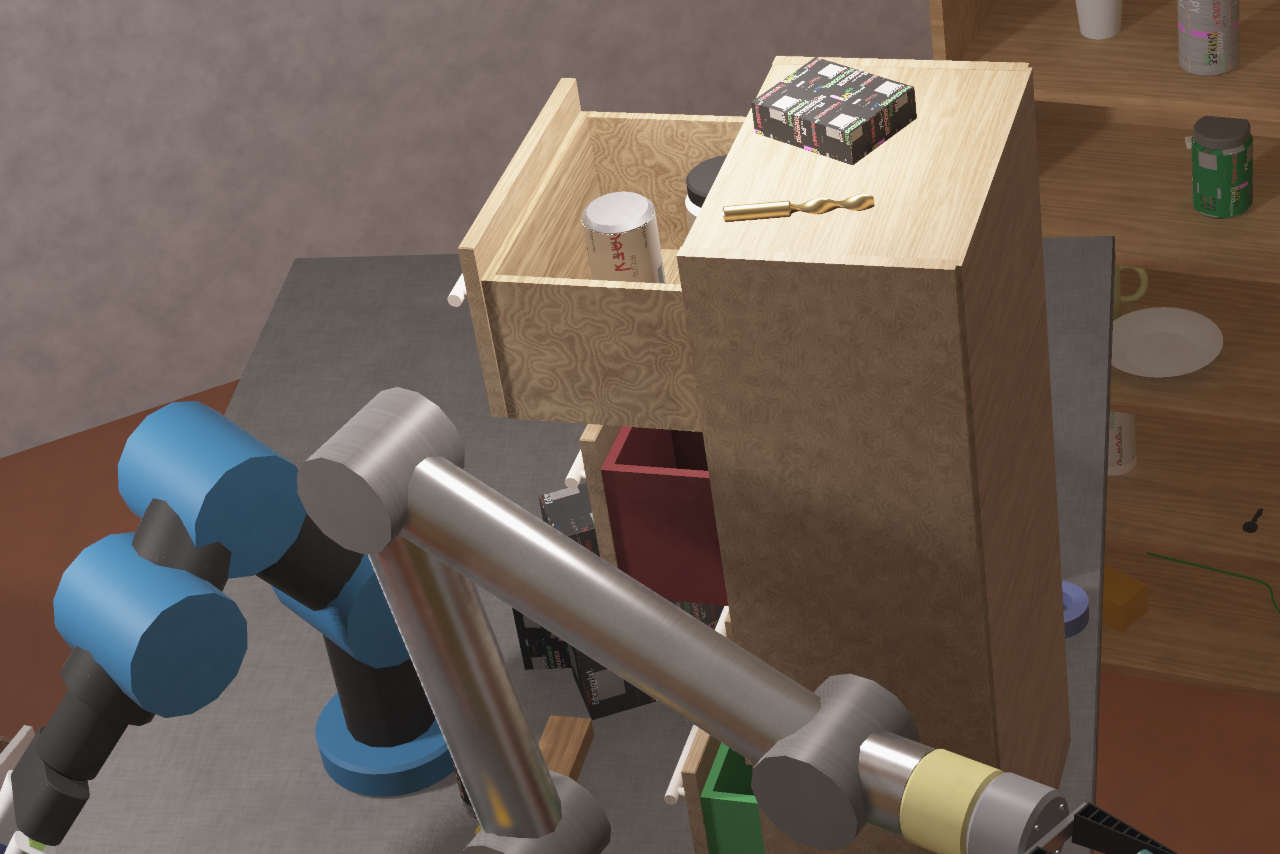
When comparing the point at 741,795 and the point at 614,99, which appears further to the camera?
the point at 614,99

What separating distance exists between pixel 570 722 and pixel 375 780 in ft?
0.59

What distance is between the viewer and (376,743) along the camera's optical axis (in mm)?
2488

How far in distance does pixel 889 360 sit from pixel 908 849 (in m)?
0.47

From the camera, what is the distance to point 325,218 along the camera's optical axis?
182.86 inches

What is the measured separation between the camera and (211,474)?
221.1cm

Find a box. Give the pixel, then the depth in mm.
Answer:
(834, 110), 1975 mm

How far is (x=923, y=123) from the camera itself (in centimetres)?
199.8

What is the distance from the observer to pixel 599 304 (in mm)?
1969

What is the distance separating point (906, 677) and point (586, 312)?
36.8cm

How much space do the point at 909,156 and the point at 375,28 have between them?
2.65 metres

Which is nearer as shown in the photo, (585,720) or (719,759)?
(719,759)

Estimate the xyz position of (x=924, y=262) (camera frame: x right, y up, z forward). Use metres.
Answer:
(0.188, 0.109, 1.853)

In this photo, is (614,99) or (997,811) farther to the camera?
(614,99)

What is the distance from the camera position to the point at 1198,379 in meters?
3.60

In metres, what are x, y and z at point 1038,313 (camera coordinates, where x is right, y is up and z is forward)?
(0.304, 0.087, 2.135)

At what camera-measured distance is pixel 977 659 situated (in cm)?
204.2

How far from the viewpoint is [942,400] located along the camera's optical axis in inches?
75.15
